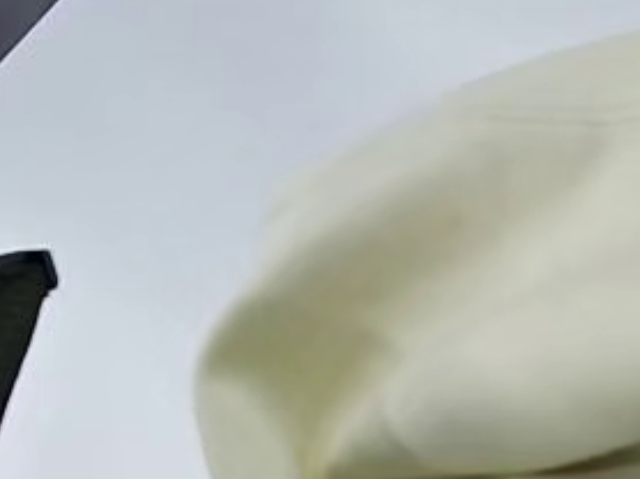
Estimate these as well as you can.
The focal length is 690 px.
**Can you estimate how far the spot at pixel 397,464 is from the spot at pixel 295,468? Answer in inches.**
About 0.8 inches.

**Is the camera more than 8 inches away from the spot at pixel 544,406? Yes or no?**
No.

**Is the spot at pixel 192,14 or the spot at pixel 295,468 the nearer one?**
The spot at pixel 295,468.

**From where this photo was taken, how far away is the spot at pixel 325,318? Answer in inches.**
About 4.8 inches.

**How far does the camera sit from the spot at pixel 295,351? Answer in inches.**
About 4.8 inches.

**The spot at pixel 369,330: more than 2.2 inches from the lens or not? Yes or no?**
Yes.

